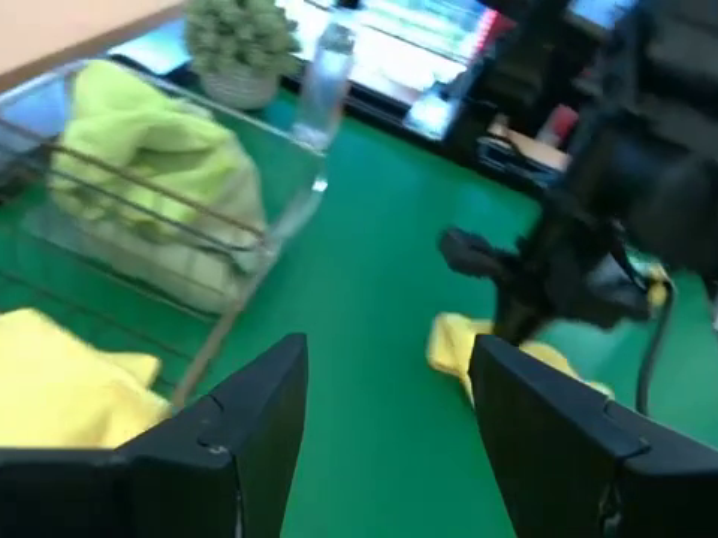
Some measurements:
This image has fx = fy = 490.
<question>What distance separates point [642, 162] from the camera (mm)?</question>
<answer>Looks like 304 mm.</answer>
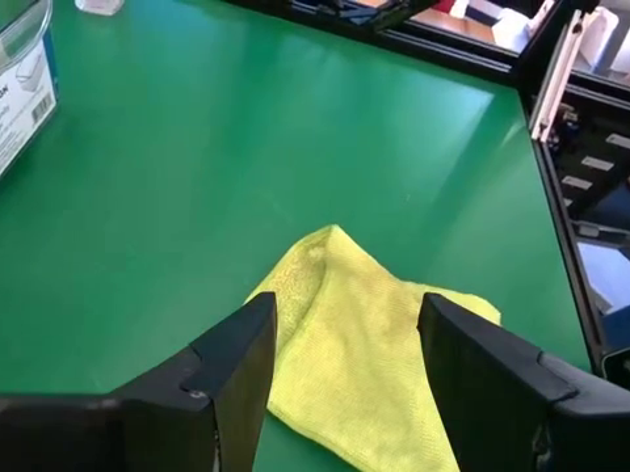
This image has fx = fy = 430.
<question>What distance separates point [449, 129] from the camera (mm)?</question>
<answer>Looks like 495 mm.</answer>
